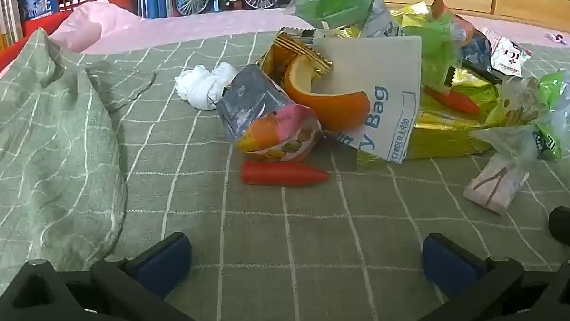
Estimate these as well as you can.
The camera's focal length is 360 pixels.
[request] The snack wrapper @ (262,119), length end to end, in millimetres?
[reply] Approximately 54 millimetres
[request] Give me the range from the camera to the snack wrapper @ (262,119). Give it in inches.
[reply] Approximately 6.6 inches
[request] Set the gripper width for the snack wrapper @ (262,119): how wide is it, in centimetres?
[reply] Approximately 3.4 centimetres
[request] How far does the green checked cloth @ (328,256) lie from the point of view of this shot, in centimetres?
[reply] Approximately 15.0 centimetres
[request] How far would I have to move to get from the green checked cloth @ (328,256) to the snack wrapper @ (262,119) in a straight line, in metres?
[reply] Approximately 0.071 metres
